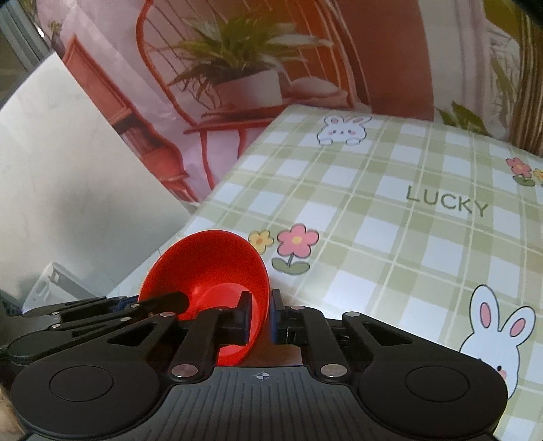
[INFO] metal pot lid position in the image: Not in view
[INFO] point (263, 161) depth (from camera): 36.6 cm
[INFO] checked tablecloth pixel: (390, 221)
